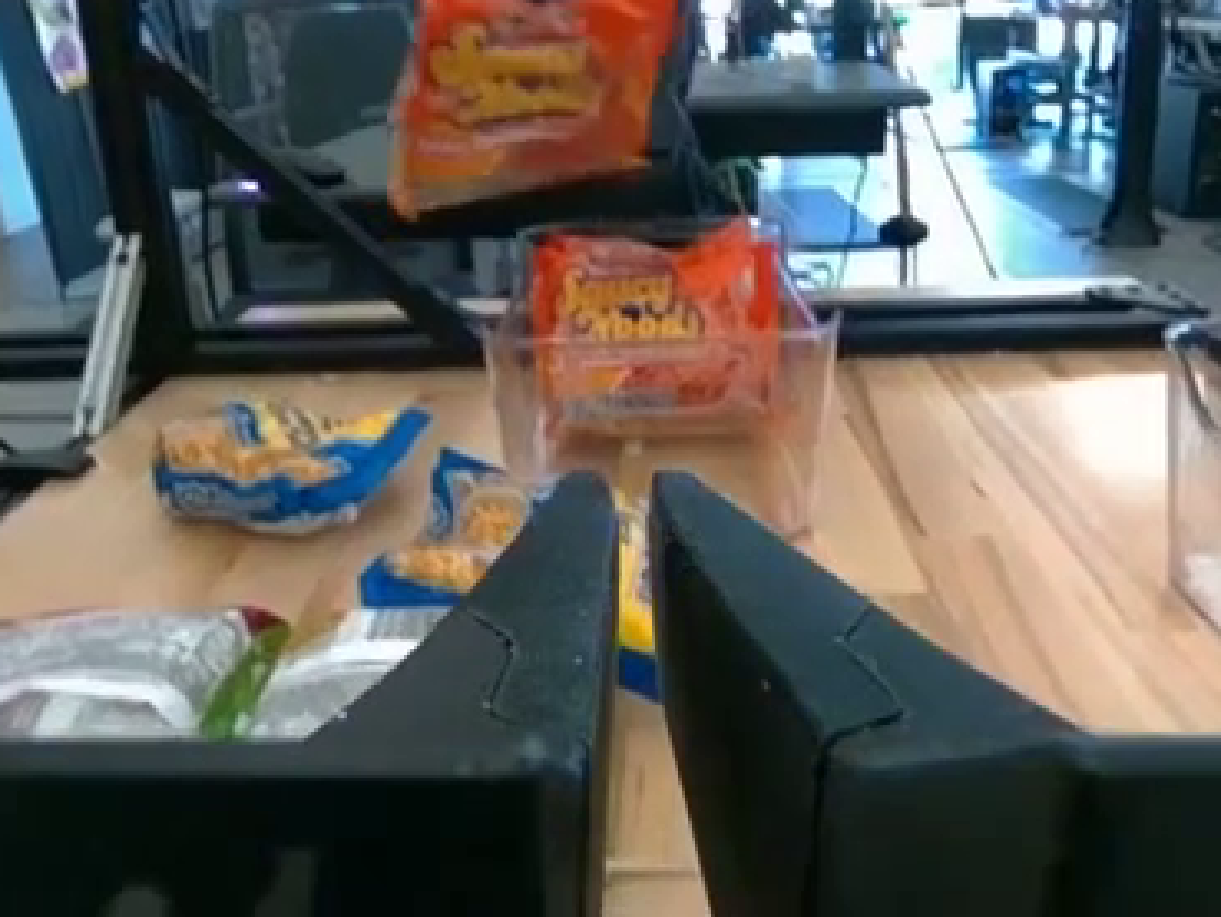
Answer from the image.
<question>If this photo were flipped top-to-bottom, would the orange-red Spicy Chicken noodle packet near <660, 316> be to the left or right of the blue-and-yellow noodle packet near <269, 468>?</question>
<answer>right</answer>
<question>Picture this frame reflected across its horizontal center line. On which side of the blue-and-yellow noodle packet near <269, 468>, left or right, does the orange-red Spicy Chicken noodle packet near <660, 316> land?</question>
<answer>right</answer>
